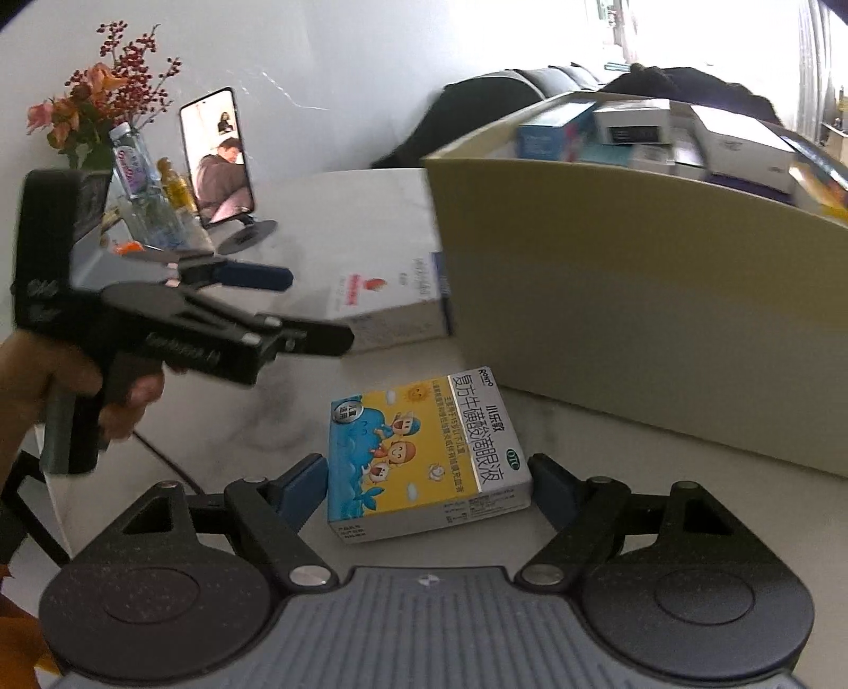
> After a pan to centre the stand at (249, 237) that goes twice as far as needed, on which side of centre does the stand at (249, 237) end up, right or left?
right
> Would the stand at (249, 237) sit on the left once the photo is rotated through 180 degrees?
no
